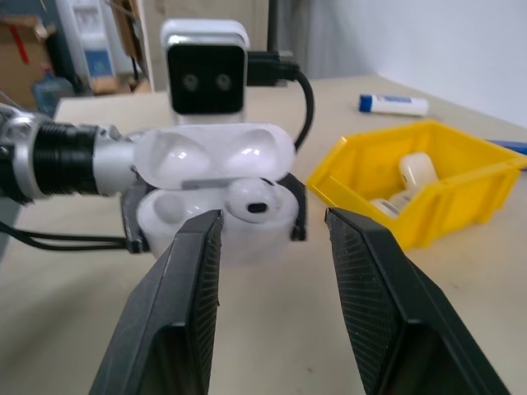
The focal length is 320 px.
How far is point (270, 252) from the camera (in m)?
0.124
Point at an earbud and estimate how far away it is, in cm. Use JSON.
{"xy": [253, 197], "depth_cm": 11.7}
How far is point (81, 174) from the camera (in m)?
0.231
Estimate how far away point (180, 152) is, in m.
0.138
